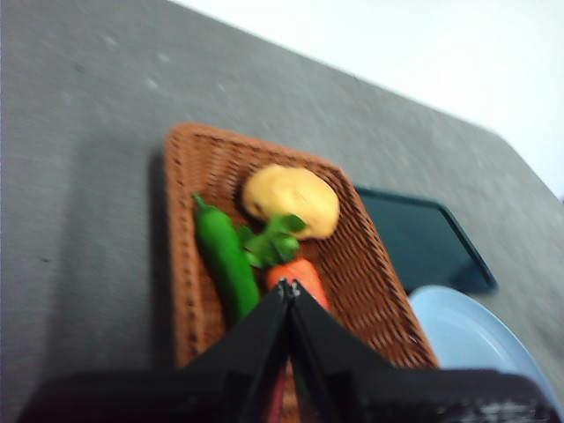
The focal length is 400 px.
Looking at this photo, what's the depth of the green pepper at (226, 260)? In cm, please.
Somewhere near 29.7 centimeters.
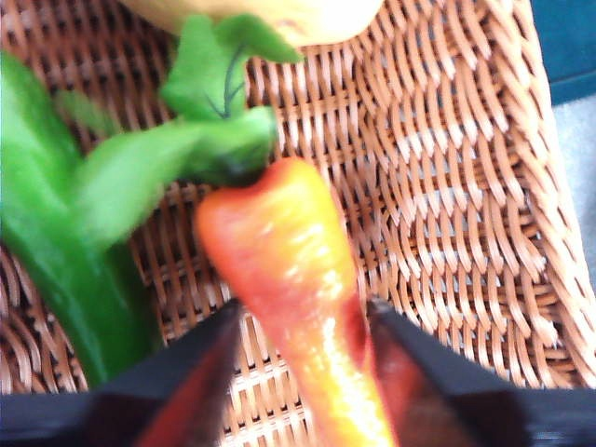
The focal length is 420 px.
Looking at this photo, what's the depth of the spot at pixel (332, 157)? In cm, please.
Somewhere near 16.1 centimeters.
